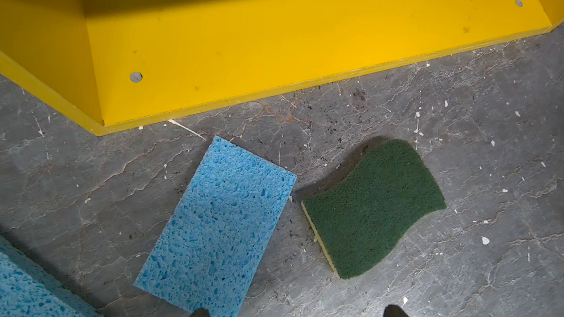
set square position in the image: Not in view.
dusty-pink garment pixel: Not visible.
